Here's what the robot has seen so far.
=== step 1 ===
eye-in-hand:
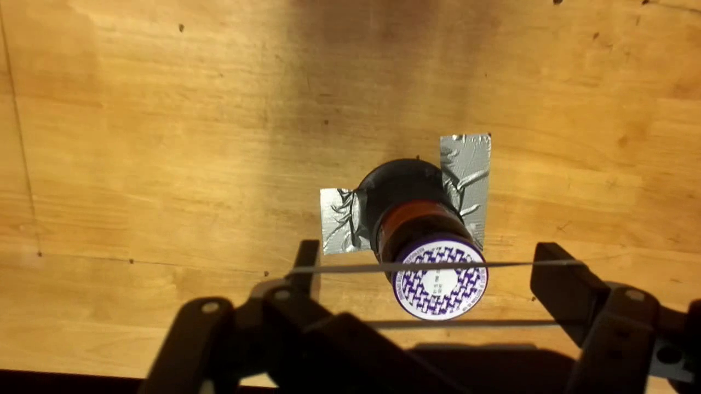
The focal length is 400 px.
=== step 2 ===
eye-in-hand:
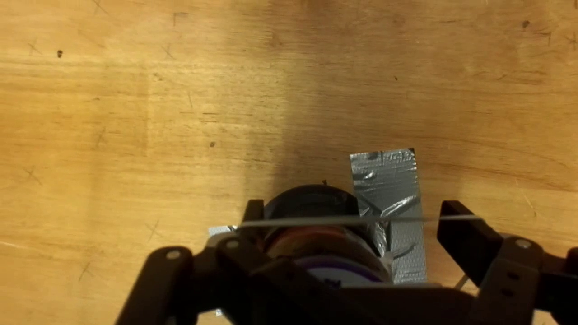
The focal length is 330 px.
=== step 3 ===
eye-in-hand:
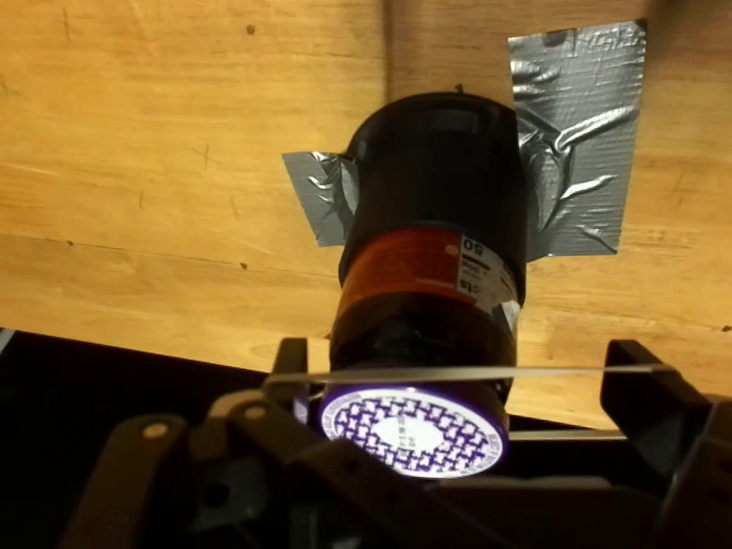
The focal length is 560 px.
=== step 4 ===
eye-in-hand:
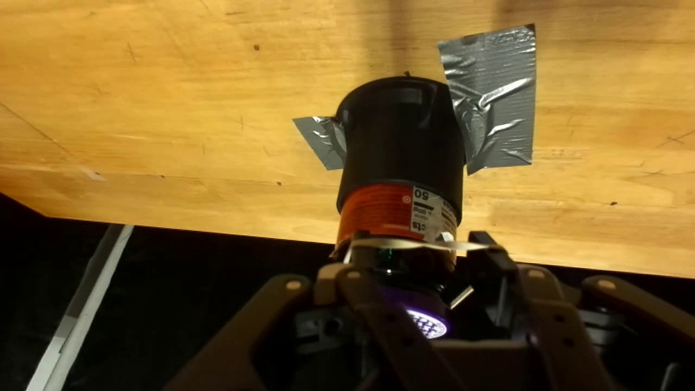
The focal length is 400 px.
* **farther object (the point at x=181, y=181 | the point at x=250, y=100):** point at x=181, y=181
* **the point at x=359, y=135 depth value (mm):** 259
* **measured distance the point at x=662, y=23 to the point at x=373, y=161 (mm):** 156
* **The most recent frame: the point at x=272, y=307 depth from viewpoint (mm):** 101
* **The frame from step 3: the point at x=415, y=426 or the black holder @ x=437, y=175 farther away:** black holder @ x=437, y=175
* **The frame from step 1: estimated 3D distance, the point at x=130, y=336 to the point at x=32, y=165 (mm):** 198
